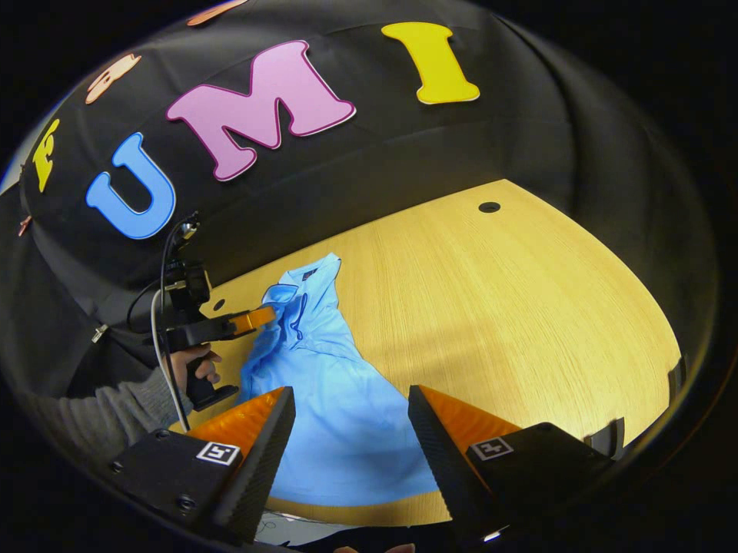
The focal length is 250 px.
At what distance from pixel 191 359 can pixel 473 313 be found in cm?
39.2

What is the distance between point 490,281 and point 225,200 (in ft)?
2.027

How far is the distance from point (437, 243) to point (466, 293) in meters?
0.161

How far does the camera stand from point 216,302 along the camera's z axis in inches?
27.02

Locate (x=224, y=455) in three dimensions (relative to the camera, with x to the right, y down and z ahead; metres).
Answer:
(-0.051, 0.075, 0.055)

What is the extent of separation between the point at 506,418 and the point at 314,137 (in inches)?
25.67

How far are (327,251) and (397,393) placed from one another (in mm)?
457

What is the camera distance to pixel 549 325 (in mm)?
267

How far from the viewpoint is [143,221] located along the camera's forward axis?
1.482ft

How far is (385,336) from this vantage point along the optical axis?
0.367 m

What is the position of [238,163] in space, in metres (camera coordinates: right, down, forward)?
(-0.292, -0.302, 0.454)

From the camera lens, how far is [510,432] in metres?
0.076

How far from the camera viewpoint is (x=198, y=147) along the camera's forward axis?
0.389 m

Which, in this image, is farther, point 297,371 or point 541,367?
point 297,371

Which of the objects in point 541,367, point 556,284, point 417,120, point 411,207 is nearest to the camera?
point 541,367

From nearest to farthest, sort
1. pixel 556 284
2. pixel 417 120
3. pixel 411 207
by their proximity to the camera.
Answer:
pixel 556 284, pixel 417 120, pixel 411 207

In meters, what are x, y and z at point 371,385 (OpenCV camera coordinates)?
(0.006, 0.167, 0.302)

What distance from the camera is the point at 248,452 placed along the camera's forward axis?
0.218ft

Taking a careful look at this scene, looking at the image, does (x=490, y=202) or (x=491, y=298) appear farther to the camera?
(x=490, y=202)

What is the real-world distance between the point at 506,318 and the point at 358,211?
0.476 meters

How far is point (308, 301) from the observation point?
0.510m

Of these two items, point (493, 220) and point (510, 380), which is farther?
point (493, 220)

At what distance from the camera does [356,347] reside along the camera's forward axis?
36.9 centimetres
